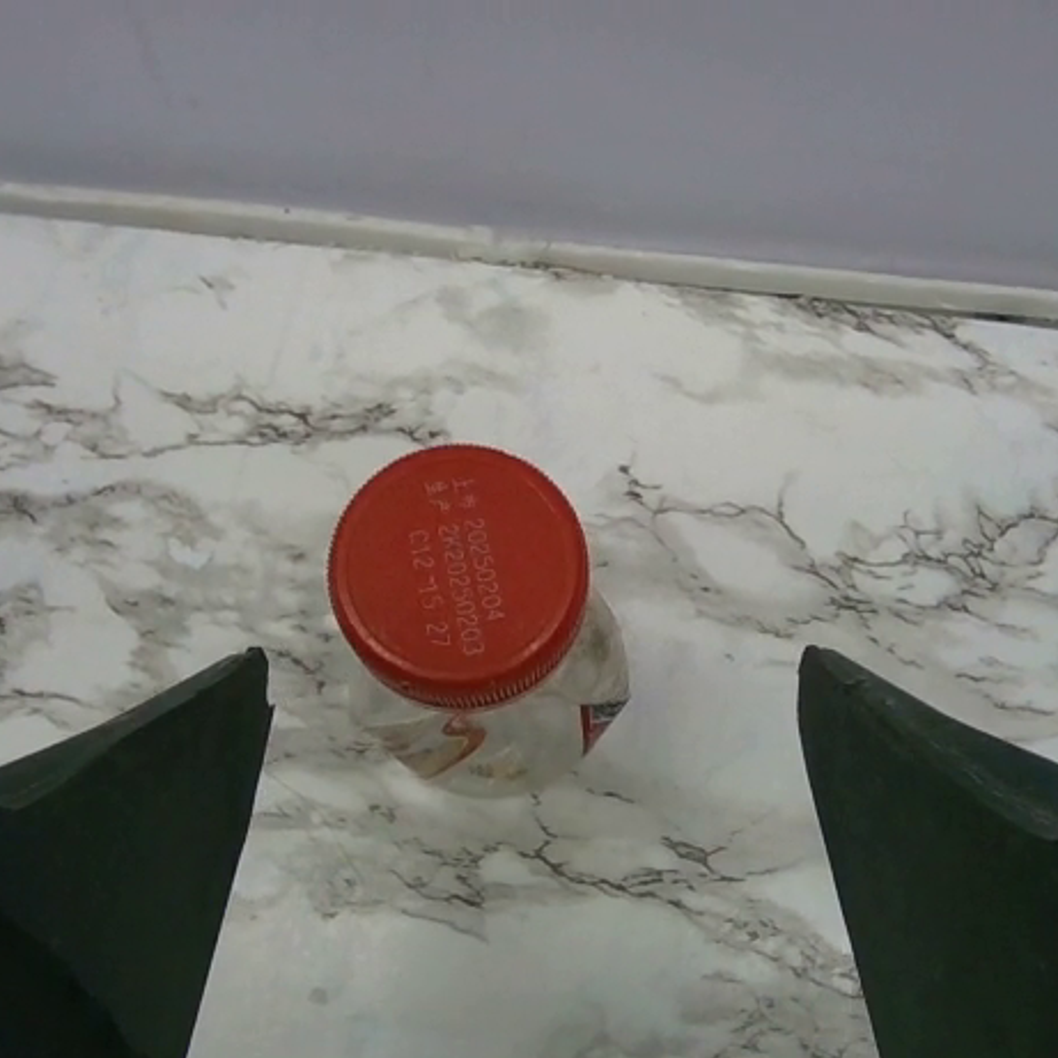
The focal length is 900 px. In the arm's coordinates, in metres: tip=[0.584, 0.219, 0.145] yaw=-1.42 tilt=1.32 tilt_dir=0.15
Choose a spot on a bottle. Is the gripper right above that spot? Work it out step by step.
Bottle: pixel (478, 629)
Going straight down, the gripper lands at: (529, 675)
Error right in the image ≈ -0.006 m
Error up in the image ≈ 0.000 m
Image right, in the arm's axes = (cos(yaw), sin(yaw)) = (cos(-1.42), sin(-1.42)) = (0.150, -0.989)
Image up, in the arm's axes = (-sin(yaw), cos(yaw)) = (0.989, 0.150)
Move = error right × image right + error up × image up = -0.006 × (0.150, -0.989) + 0.000 × (0.989, 0.150) = (-0.001, 0.006) m
Target = tip + move = (0.584, 0.219) + (-0.001, 0.006) = (0.583, 0.225) m
Distance to move = √((-0.001)² + 0.006²) = 0.006 m
Lined up (within 0.02 m)? 0.006 < 0.02, so yes
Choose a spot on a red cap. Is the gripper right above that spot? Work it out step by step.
Red cap: pixel (457, 556)
Going straight down, the gripper lands at: (529, 675)
Error right in the image ≈ -0.010 m
Error up in the image ≈ 0.011 m
Image right, in the arm's axes = (cos(yaw), sin(yaw)) = (cos(-1.42), sin(-1.42)) = (0.150, -0.989)
Image up, in the arm's axes = (-sin(yaw), cos(yaw)) = (0.989, 0.150)
Move = error right × image right + error up × image up = -0.010 × (0.150, -0.989) + 0.011 × (0.989, 0.150) = (0.009, 0.012) m
Target = tip + move = (0.584, 0.219) + (0.009, 0.012) = (0.593, 0.231) m
Distance to move = √(0.009² + 0.012²) = 0.015 m
Lined up (within 0.02 m)? 0.015 < 0.02, so yes
